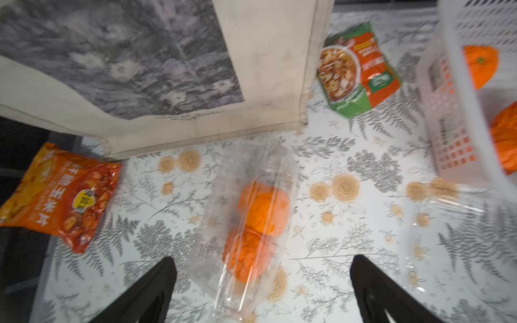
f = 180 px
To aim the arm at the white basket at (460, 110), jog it 9 inches to the right and 2 inches up.
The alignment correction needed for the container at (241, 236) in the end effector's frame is 1 inch to the left and 3 inches down.
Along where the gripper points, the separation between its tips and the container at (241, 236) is 4 inches.
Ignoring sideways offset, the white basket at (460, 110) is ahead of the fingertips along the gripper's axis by 6 inches.
